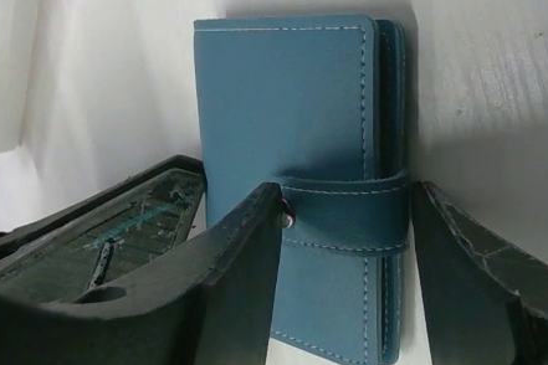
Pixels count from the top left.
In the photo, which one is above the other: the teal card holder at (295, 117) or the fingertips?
the teal card holder at (295, 117)
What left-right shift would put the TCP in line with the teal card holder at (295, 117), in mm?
left: 15 millimeters
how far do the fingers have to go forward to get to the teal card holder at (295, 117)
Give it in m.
about 0.020 meters
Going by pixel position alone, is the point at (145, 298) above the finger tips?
no
